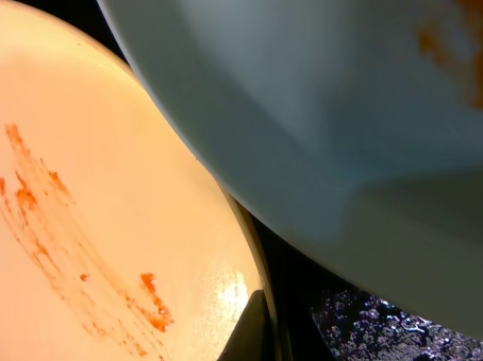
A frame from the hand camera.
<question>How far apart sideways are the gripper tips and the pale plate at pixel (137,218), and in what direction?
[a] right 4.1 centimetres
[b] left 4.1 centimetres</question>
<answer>[b]</answer>
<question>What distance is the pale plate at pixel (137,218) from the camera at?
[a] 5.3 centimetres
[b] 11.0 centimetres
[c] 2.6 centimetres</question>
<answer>[b]</answer>
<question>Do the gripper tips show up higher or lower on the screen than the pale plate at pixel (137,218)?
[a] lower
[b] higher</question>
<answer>[a]</answer>
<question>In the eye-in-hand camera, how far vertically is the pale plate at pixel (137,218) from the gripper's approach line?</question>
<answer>up 1.7 centimetres</answer>
